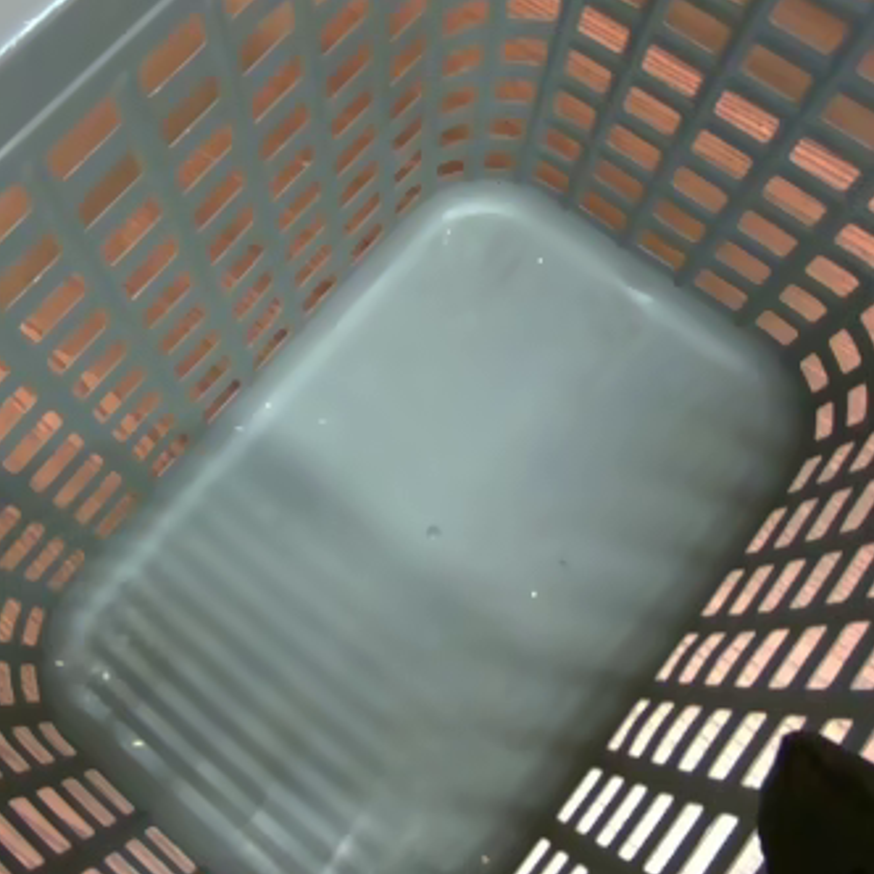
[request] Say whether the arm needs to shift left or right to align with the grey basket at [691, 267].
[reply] Right
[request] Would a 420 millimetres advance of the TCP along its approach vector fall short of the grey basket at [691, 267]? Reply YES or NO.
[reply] NO
